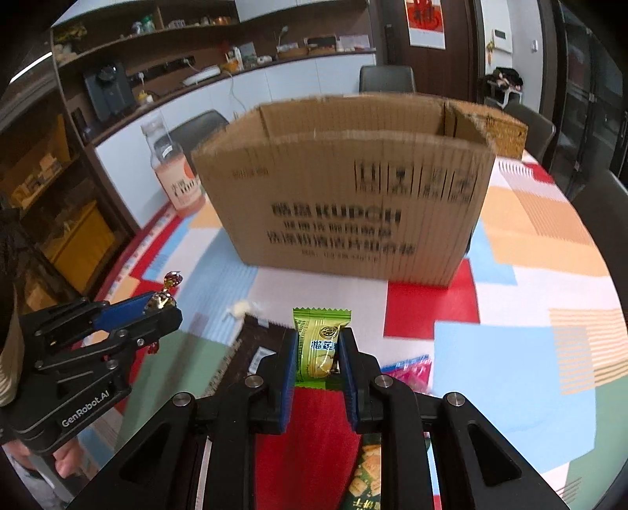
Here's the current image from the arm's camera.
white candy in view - yes
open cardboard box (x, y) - (345, 204)
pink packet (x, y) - (408, 371)
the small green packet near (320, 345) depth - 5 inches
